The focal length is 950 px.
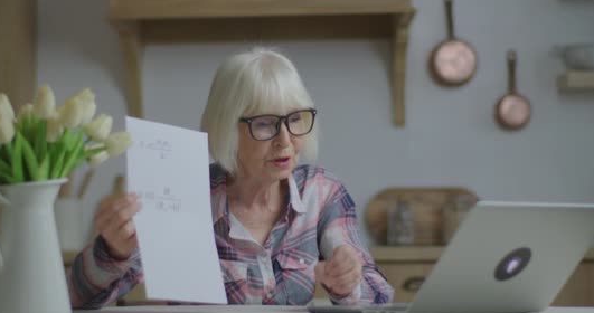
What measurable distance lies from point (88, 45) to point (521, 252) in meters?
2.59

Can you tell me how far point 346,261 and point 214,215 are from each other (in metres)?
0.41

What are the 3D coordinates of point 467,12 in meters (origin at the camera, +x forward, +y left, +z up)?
(3.43, -0.61, 0.52)

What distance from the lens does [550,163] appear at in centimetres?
341

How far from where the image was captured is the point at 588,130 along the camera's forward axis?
3409 millimetres

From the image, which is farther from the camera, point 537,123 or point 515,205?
point 537,123

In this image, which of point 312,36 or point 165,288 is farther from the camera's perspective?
point 312,36

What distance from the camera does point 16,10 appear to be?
129 inches

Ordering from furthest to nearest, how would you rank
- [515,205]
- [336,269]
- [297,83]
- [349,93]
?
[349,93] → [297,83] → [336,269] → [515,205]

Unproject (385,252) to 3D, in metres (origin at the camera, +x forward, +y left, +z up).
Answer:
(3.02, -0.28, -0.30)

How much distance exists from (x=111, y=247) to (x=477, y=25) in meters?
2.37

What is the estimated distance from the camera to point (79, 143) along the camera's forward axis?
3.93 ft

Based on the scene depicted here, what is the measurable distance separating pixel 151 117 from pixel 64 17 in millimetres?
493

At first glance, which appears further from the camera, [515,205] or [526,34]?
[526,34]

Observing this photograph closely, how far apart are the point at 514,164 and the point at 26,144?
2518 millimetres

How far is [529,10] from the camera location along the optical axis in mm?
3425

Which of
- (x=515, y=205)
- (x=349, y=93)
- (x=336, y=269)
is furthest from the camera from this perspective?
(x=349, y=93)

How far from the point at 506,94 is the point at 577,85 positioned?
10.0 inches

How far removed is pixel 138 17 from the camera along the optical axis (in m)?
3.11

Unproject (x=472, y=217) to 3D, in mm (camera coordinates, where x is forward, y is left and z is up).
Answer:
(1026, -190, -66)

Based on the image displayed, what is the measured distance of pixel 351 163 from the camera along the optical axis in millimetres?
3403

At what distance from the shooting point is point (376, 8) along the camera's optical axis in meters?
3.08

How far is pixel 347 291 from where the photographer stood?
1.45 meters
